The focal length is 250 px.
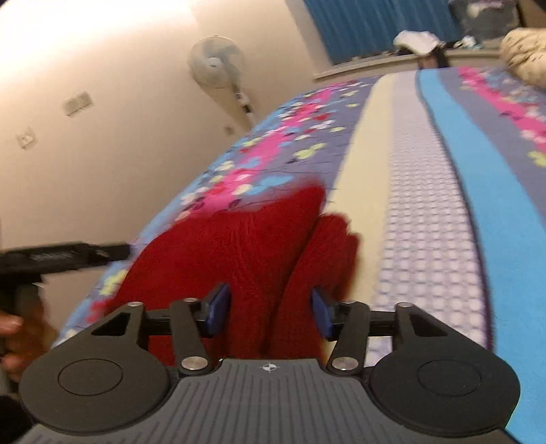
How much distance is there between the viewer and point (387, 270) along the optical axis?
236 mm

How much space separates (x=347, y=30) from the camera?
5.929 feet

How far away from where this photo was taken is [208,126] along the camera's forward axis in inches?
73.50

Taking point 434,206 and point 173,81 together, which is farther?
point 173,81

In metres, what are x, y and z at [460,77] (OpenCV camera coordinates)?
(0.824, -0.653, 0.727)

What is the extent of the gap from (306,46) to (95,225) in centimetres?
191.8

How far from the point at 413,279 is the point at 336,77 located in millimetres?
1963

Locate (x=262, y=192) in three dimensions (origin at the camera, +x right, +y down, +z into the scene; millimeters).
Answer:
(-14, -69, 493)

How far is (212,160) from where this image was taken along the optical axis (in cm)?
190.4

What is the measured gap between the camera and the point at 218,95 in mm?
1911

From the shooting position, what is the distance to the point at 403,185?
1.103ft

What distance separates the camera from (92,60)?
0.997m

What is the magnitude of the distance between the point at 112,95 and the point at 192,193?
45.16 inches

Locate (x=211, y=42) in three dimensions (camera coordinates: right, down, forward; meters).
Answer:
(-0.433, -1.366, 1.480)

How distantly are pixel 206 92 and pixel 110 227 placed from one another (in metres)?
1.316

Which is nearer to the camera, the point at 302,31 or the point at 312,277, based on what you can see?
the point at 312,277

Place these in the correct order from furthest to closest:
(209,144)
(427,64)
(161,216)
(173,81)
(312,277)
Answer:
(209,144), (173,81), (427,64), (161,216), (312,277)

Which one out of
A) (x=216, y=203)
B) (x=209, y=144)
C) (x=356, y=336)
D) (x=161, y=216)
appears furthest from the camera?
(x=209, y=144)

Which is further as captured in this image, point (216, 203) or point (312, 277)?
point (216, 203)

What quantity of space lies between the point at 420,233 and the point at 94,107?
1595mm

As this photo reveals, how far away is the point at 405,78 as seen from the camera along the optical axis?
0.917 meters

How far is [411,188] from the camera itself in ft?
1.058

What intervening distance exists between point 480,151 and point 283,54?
185.0 cm
